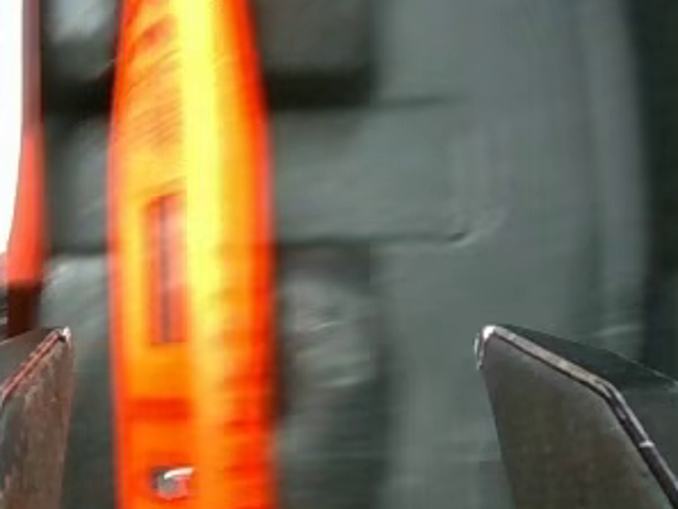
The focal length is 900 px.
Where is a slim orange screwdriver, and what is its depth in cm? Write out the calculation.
Position in the image: (190, 140)
Edge pixels: (109, 221), (269, 217)
Size in pixels = √((269 - 109)² + (221 - 217)²) = 160 px
Actual size ≈ 2.1 cm
Distance from the camera = focal length × actual size / size in pixels = 900 × 2.1 / 160 = 11.8 cm
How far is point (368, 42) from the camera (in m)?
0.120
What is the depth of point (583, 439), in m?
0.077
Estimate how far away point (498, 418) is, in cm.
10.8
